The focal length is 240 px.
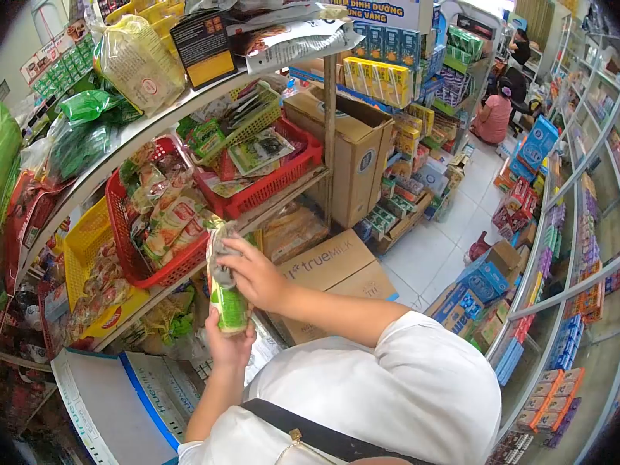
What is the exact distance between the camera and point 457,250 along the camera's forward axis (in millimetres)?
1563

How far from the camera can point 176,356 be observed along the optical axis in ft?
2.700

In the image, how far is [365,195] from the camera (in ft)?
2.742

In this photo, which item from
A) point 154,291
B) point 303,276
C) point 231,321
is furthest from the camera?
point 303,276

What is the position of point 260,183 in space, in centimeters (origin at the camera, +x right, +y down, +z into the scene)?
(-12.1, -11.9, 56.8)

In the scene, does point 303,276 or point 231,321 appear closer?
point 231,321

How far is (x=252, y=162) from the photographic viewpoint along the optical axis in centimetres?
57.4

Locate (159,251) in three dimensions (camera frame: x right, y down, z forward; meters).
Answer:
(-0.327, 0.046, 0.444)

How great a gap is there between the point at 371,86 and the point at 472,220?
1.643 m

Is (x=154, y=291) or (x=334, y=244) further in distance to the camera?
(x=334, y=244)

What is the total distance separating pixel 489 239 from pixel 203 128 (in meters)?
2.127

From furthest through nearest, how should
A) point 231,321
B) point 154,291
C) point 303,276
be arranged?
1. point 303,276
2. point 154,291
3. point 231,321

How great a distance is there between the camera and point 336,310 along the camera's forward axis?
14.39 inches

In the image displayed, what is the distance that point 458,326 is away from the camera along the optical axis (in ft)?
3.737

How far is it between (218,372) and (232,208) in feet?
1.212

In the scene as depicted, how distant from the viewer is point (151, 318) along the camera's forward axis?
0.723 m

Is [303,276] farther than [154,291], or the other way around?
[303,276]

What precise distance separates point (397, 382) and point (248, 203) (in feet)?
1.691

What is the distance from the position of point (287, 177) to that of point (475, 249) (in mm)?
1649

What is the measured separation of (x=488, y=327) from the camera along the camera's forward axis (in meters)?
0.880

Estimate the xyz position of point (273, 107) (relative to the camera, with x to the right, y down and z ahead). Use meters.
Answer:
(-0.103, -0.358, 0.614)

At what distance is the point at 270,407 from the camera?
219 millimetres

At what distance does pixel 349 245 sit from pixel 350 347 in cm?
50.1
